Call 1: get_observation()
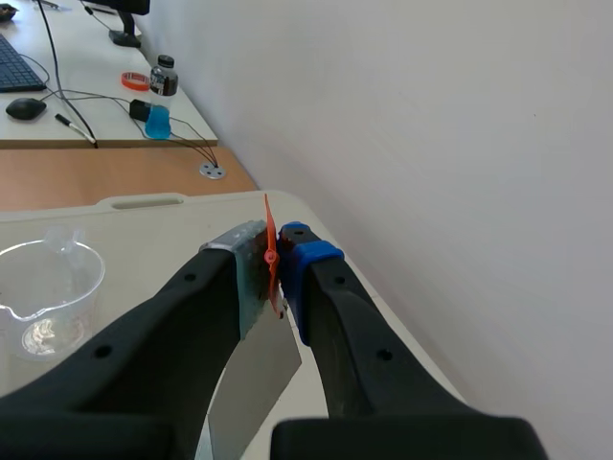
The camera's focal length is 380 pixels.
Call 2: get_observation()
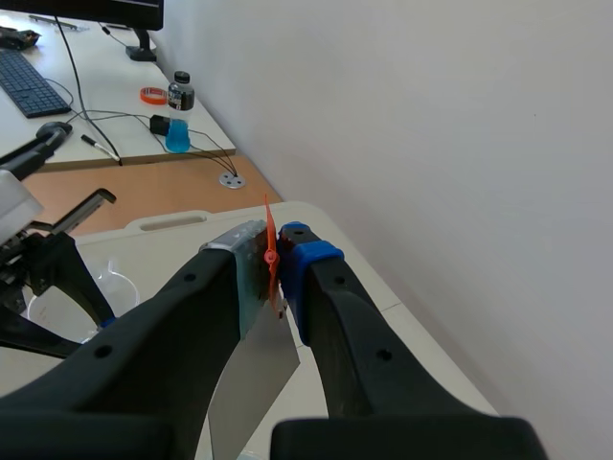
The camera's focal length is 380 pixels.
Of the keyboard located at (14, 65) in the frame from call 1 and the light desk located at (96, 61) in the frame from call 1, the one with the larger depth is the light desk.
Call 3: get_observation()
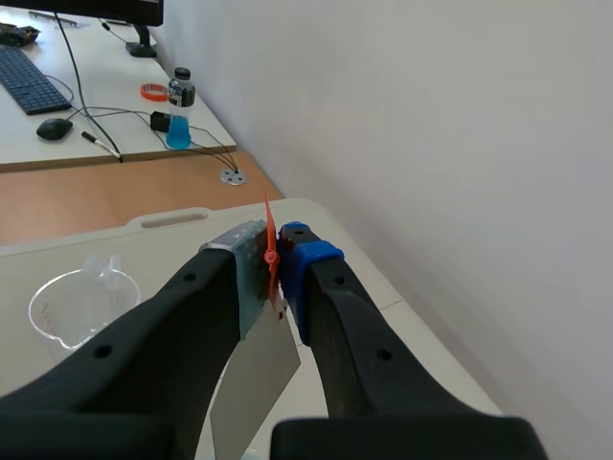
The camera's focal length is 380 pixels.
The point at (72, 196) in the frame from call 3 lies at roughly 840 millimeters from the camera.
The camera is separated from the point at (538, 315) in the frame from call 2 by 565 millimeters.
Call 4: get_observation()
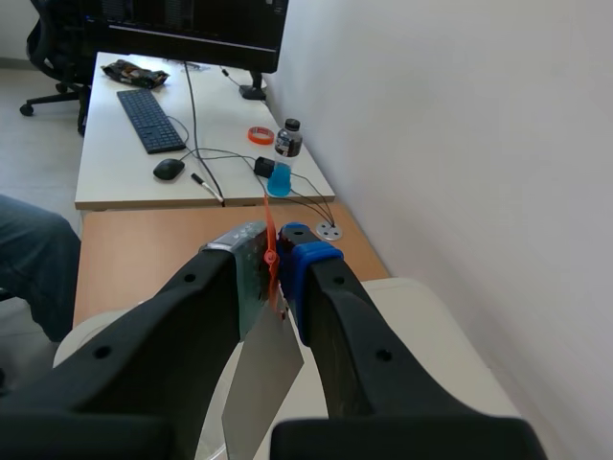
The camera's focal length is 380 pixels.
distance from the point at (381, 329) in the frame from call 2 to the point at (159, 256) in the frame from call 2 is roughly 514 millimeters
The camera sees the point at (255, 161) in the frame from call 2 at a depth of 1147 millimeters.
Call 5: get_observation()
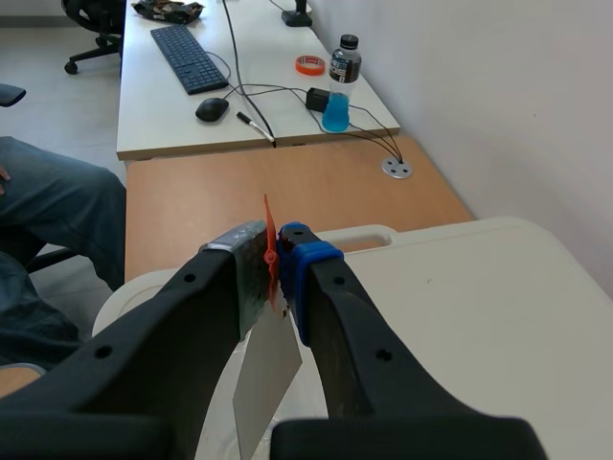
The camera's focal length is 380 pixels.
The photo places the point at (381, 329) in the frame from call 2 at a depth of 72 millimeters.
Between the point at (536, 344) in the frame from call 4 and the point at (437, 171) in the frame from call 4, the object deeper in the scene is the point at (437, 171) in the frame from call 4.
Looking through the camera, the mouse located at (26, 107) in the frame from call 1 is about 909 millimeters away.
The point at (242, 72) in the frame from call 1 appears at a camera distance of 1044 millimeters.
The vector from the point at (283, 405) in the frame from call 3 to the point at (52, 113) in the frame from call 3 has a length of 1062 millimeters.
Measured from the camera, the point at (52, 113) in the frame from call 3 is 1034 millimeters away.
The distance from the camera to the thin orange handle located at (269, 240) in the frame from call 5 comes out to 124 millimeters.
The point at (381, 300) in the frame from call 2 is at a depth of 587 millimeters.
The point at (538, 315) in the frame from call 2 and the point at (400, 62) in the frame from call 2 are 484 millimeters apart.
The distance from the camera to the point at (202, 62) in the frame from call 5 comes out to 1066 millimeters.
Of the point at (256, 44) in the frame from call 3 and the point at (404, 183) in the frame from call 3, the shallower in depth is the point at (404, 183) in the frame from call 3.
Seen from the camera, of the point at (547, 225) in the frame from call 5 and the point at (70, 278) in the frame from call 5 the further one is the point at (70, 278) in the frame from call 5.
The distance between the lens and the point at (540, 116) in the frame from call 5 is 620 millimeters.
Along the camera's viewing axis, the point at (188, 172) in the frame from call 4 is 1059 millimeters out.
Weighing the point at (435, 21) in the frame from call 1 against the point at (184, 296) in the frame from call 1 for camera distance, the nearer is the point at (184, 296) in the frame from call 1.
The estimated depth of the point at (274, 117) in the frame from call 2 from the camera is 1026 millimeters.
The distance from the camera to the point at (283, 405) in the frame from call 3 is 423 millimeters.
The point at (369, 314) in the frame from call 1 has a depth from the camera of 76 millimeters.
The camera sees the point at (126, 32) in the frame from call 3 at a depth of 1580 millimeters.
